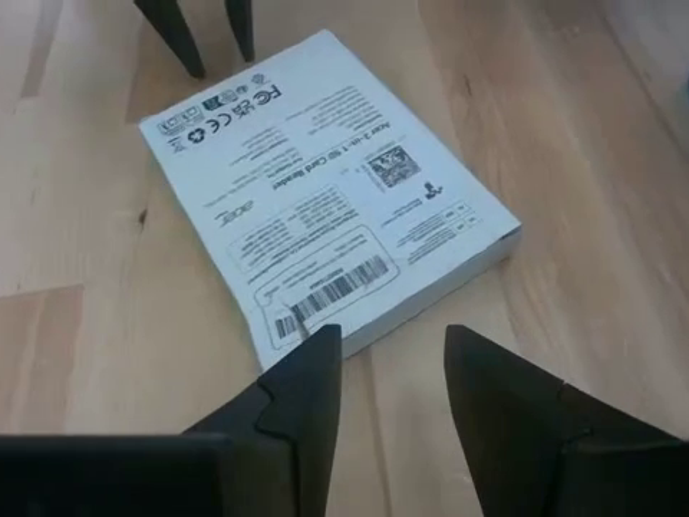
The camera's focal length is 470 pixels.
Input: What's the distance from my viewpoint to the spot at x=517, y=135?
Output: 18 cm.
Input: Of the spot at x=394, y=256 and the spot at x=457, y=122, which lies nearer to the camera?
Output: The spot at x=394, y=256.
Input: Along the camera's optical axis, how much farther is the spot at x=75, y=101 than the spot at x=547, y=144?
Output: 4 cm.
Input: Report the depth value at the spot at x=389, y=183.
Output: 15 cm.
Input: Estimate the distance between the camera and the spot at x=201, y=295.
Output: 16 cm.
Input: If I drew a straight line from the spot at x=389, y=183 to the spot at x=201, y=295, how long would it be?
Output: 7 cm.
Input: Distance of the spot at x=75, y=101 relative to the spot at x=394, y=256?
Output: 17 cm.
